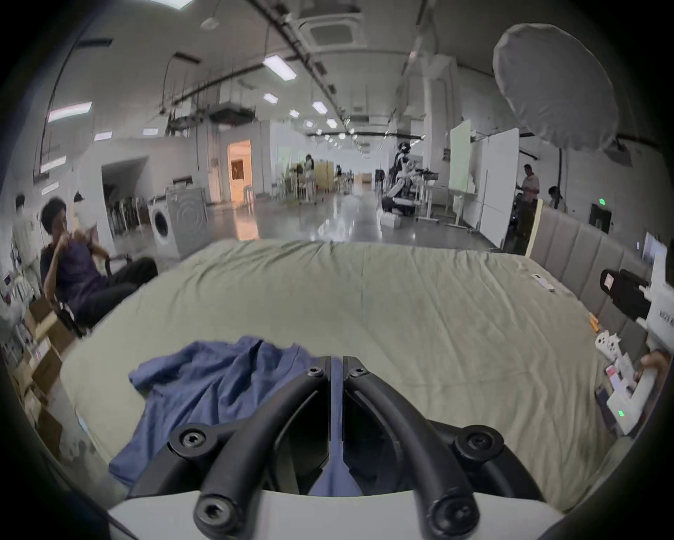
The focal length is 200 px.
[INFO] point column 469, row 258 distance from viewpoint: 34 inches
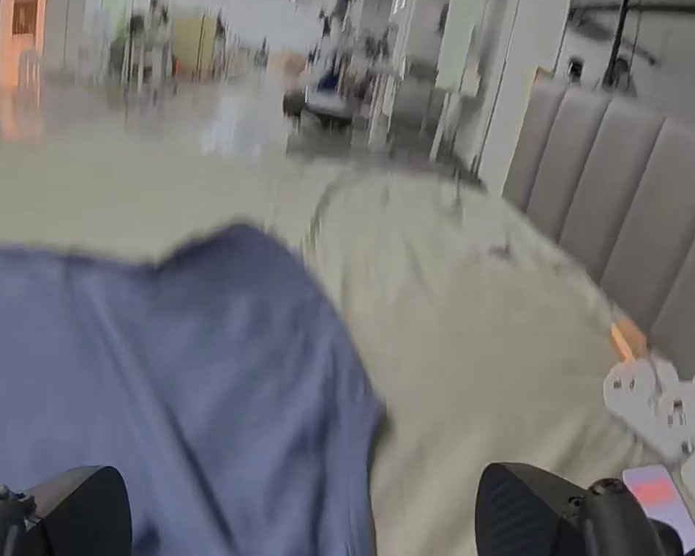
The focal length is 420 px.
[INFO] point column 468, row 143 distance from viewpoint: 148 inches
